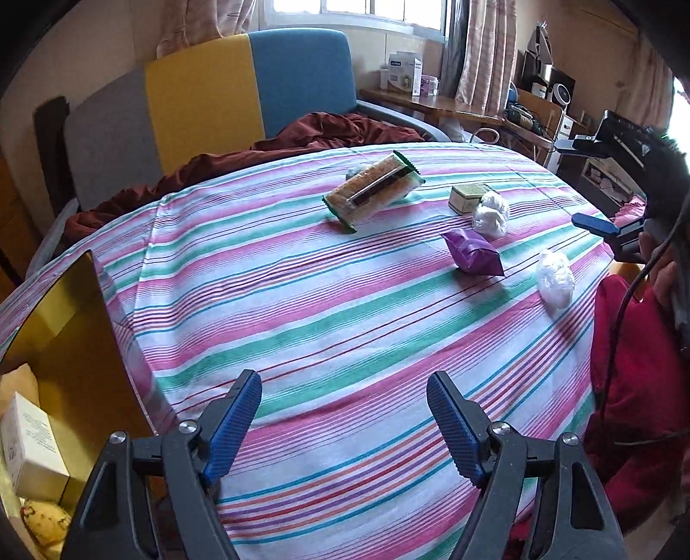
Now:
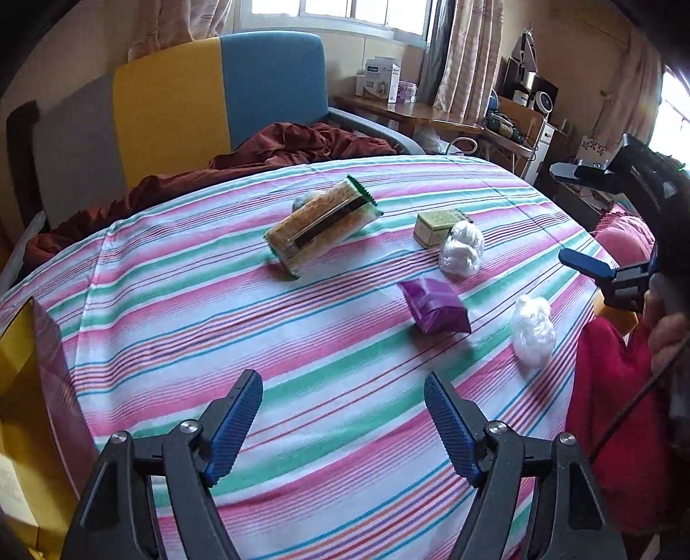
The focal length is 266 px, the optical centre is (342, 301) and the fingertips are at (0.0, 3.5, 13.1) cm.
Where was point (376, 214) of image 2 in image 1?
[420, 181]
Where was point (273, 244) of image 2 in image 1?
[333, 203]
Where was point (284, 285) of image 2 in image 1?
[344, 236]
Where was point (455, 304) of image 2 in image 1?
[490, 248]
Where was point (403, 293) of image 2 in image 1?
[446, 242]
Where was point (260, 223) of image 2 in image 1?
[315, 191]
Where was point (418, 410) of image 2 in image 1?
[466, 332]
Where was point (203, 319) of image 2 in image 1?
[273, 261]
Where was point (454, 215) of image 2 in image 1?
[483, 188]
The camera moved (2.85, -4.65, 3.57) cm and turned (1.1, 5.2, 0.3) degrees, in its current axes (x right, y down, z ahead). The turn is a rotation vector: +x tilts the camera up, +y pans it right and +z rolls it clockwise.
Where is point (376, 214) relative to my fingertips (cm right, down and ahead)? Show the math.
In image 1: (420, 181)
Lens distortion: too large to triangulate
Estimated depth: about 23.5 cm
Right of the camera: about 3.1 cm
Down from the camera: about -8.1 cm
From the fingertips = (right, down, depth) - fingertips = (3.1, -8.1, 23.5) - (0.0, 3.5, 13.1) = (3.1, -11.6, 10.4) cm
Is that point where the fingertips would close? no
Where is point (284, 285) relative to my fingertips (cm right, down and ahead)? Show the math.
In image 1: (344, 236)
Lens distortion: small
Corrected for the turn = (344, 236) rotated by (-1.1, -5.2, -0.3) degrees = (320, 241)
Shift in y = 241 - 285 = -44 px
Pixels from centre = 241 - 301 = -60 px
Depth = (focal length * move down - pixels from centre * move ahead) / shift = (266 * (-4.65) - (-60) * 3.57) / (-44) = (-1236.9 - (-214.2)) / (-44) = -1022.7 / (-44) = 23.2 cm
Right of the camera: about -5.3 cm
Down from the camera: about -1.5 cm
From the fingertips = (right, down, depth) - fingertips = (-5.3, -1.5, 23.2) - (0.0, 3.5, 13.1) = (-5.3, -5.0, 10.1) cm
Is that point where the fingertips would close? no
